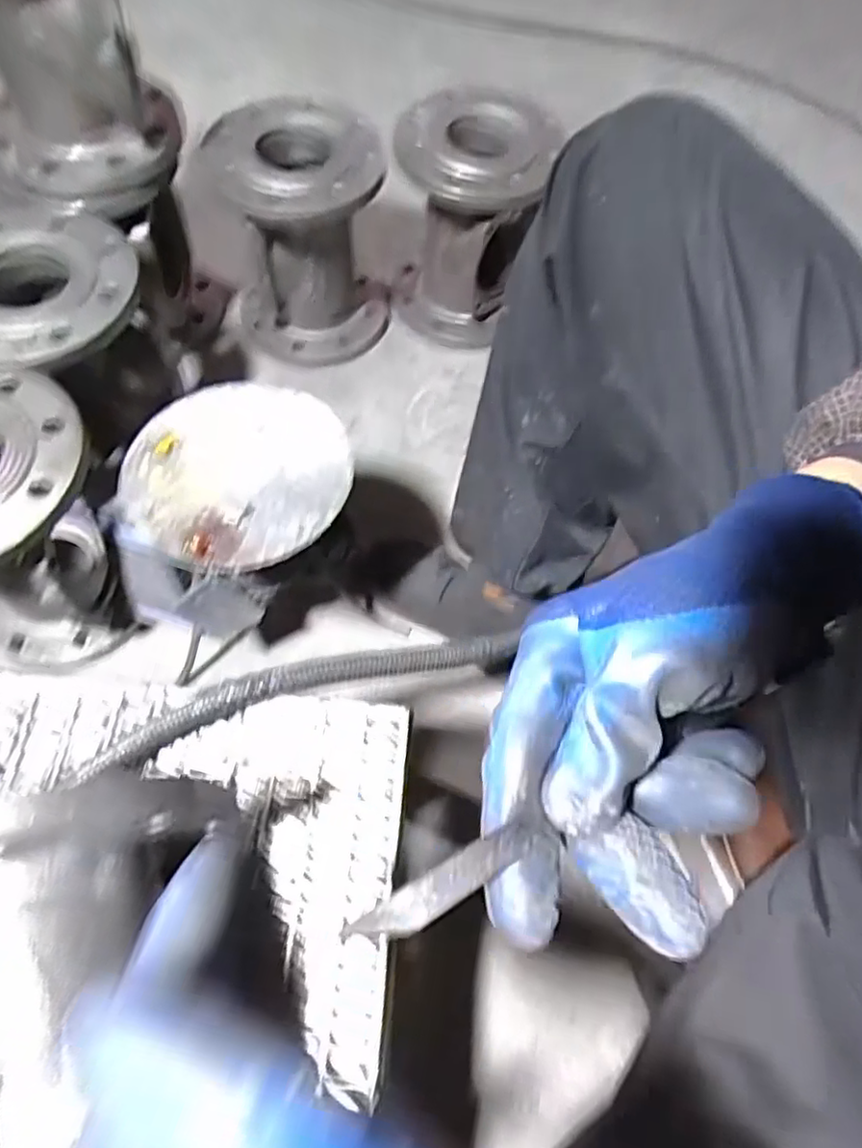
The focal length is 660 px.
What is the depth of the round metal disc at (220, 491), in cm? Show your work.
Edge pixels: (117, 482), (353, 482)
Real size: about 18.1 cm
Size in the image = 353 - 117 = 236 px
Depth = focal length * real size / size in the image = 660 * 18.1 / 236 = 50.6 cm
